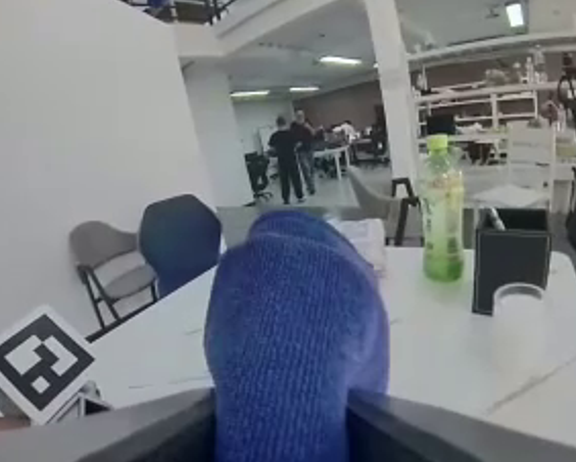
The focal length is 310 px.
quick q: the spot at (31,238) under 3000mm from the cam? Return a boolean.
true

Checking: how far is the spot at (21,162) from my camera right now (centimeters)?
About 137.8cm from the camera.

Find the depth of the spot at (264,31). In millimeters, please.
3454mm, roughly.

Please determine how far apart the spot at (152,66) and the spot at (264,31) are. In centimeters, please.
It comes to 208.9cm.

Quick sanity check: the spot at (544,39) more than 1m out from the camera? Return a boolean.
true

